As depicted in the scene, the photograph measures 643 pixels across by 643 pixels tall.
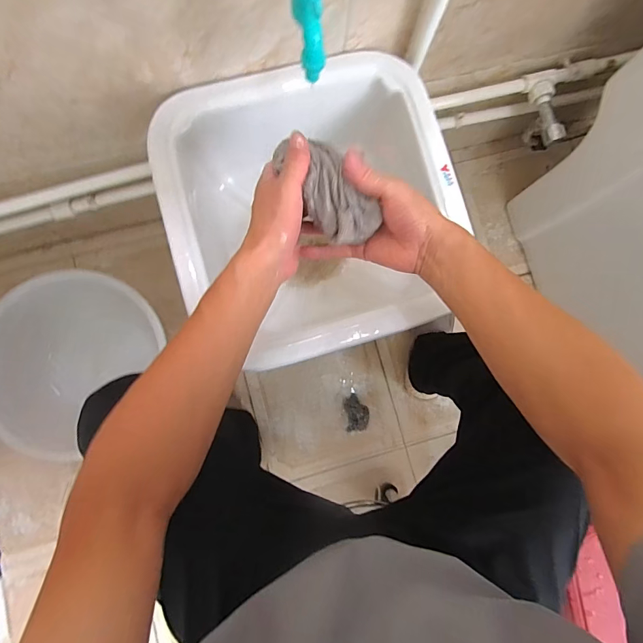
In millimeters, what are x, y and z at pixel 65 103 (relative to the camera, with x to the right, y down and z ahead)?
(-329, -280, 507)

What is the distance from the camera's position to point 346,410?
87.1 cm

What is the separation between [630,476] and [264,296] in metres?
0.31

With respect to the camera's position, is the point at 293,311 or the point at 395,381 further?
the point at 395,381

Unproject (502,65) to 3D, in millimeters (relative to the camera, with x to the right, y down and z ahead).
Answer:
(311, -440, 679)

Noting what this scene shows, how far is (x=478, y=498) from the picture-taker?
0.44 metres

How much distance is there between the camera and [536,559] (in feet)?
1.35

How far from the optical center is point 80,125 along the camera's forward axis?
21.59 inches

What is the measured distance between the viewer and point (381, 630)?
0.29 metres

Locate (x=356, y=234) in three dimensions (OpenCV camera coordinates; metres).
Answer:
(0.035, -0.088, 0.397)

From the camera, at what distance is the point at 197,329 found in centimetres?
33.6

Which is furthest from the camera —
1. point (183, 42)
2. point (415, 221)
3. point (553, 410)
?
point (183, 42)

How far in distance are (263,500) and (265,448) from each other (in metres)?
0.10

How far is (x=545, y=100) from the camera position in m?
0.70

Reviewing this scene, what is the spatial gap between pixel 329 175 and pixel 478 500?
386mm

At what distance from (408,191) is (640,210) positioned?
48.0 cm

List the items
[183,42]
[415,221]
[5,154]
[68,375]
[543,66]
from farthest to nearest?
[68,375], [543,66], [5,154], [183,42], [415,221]

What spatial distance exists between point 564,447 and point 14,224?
0.87 meters

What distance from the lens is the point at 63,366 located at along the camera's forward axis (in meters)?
0.86

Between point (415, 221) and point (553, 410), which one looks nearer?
point (553, 410)

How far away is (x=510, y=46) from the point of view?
630 mm

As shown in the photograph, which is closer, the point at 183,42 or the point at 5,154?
the point at 183,42

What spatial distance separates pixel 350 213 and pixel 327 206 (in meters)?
0.02
